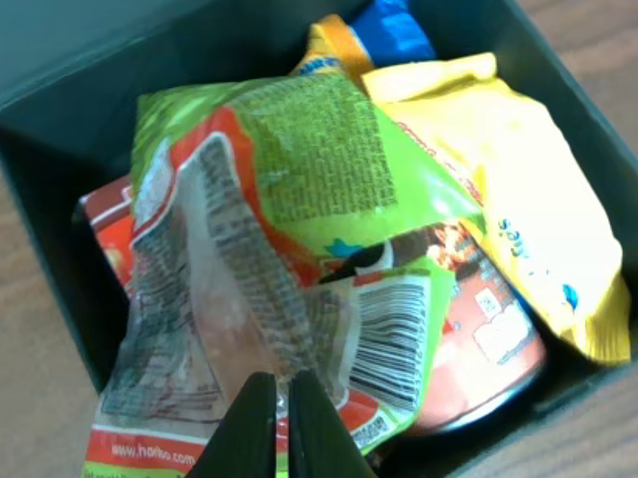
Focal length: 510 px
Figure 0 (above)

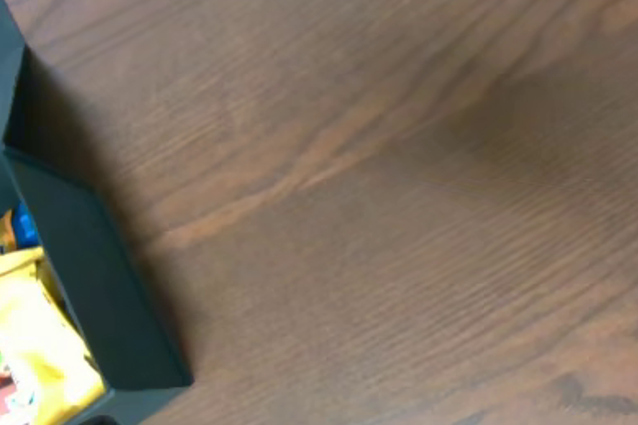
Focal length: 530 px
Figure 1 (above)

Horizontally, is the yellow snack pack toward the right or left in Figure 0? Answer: right
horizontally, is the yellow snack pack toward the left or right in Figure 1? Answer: left
